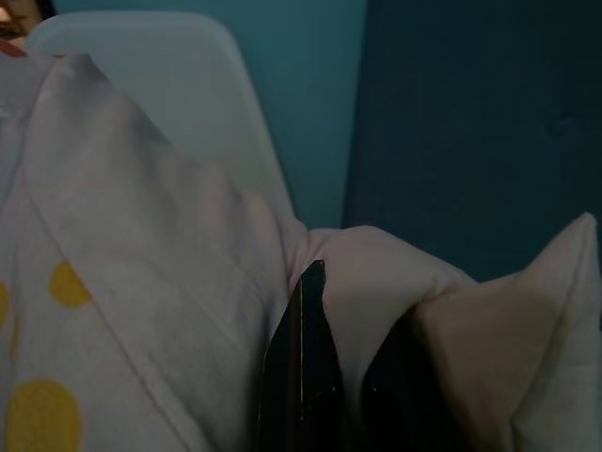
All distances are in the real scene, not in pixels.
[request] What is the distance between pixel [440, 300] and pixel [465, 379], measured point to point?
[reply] Straight line: 0.014 meters.
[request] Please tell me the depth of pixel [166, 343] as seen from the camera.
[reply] Its depth is about 0.069 meters.
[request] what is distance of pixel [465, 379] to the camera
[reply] Pixel [465, 379] sits about 0.063 meters away.
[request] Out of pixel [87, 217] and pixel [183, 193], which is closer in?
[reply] Pixel [87, 217] is closest.
